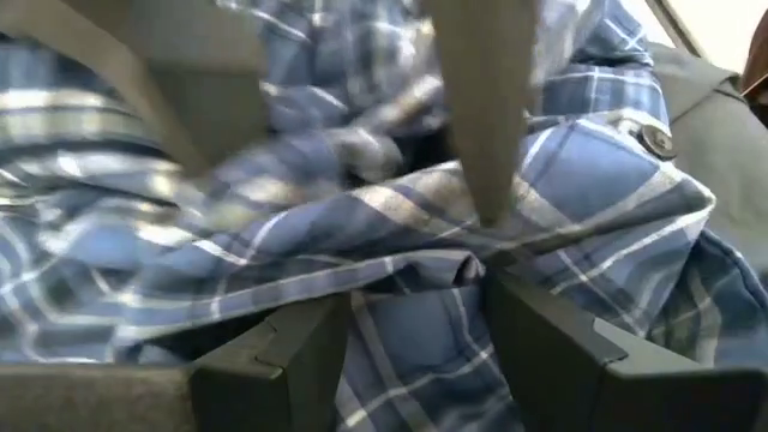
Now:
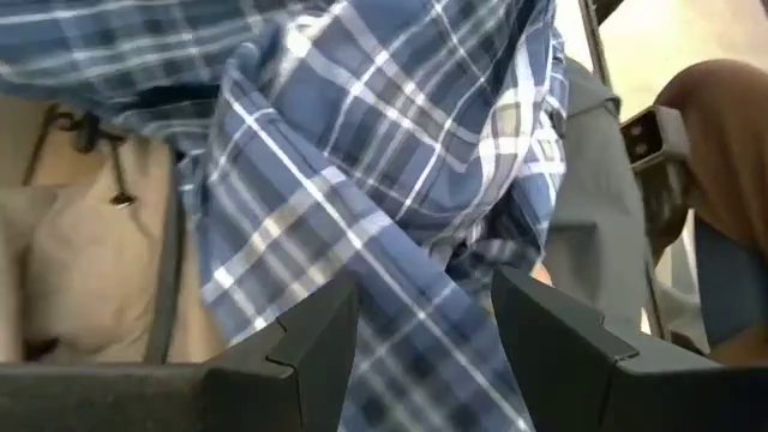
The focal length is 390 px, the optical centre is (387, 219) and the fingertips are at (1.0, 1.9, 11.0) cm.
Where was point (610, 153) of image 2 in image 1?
[749, 151]
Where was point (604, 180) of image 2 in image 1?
[760, 196]
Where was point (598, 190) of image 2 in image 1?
[755, 214]
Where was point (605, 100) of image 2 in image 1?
[719, 84]
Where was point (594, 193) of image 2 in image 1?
[750, 222]
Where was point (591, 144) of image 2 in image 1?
[716, 146]
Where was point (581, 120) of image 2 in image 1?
[690, 120]
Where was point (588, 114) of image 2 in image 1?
[698, 109]
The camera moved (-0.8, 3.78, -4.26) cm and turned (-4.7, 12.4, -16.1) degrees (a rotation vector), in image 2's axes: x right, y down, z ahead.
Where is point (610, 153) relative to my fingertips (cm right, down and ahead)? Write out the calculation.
Same point in image 1: (749, 151)
Lens distortion: small
Without the rotation = (749, 151) rotated by (4.7, -12.4, 16.1) degrees = (627, 209)
Shift in y = 209 - 153 = 56 px
Pixels from centre = 209 - 219 = -10 px
Depth = (focal length * move down - pixels from centre * move ahead) / shift = (390 * 3.78 - (-10) * (-4.26)) / 56 = (1474.2 - 42.6) / 56 = 1431.6 / 56 = 25.6 cm
Right of the camera = (x - centre x) * depth / focal length = (610 - 387) * 25.6 / 390 = 14.6 cm
Down from the camera = (y - centre y) * depth / focal length = (153 - 219) * 25.6 / 390 = -4.3 cm
Offset = (right, down, depth) - fingertips = (14.6, -4.3, 25.6) - (1.0, 1.9, 11.0) = (13.6, -6.2, 14.6) cm
Between the fingers? no
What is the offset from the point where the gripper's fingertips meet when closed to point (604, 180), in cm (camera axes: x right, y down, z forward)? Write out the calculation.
Same point in image 1: (760, 196)
Lens distortion: small
Without the rotation = (760, 196) rotated by (4.7, -12.4, 16.1) degrees = (622, 248)
Shift in y = 248 - 180 = 68 px
Pixels from centre = 248 - 219 = 29 px
Depth = (focal length * move down - pixels from centre * move ahead) / shift = (390 * 3.78 - 29 * (-4.26)) / 68 = (1474.2 - (-123.54)) / 68 = 1597.74 / 68 = 23.5 cm
Right of the camera ≈ 13.3 cm
Down from the camera ≈ -2.4 cm
Offset = (right, down, depth) - fingertips = (13.3, -2.4, 23.5) - (1.0, 1.9, 11.0) = (12.3, -4.3, 12.5) cm
Between the fingers? no
